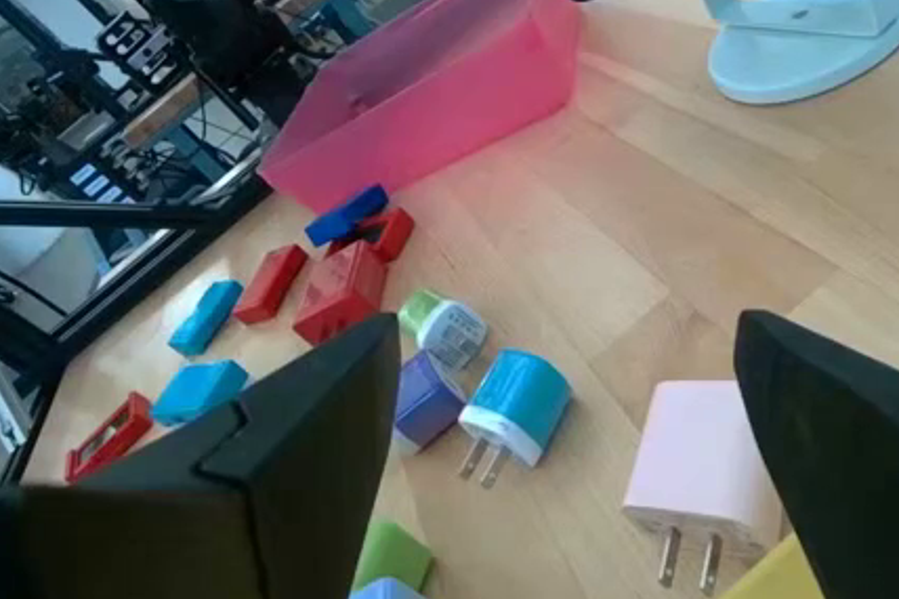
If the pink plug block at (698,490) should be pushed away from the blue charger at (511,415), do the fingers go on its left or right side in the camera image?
left
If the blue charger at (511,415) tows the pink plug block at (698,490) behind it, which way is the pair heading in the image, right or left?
left
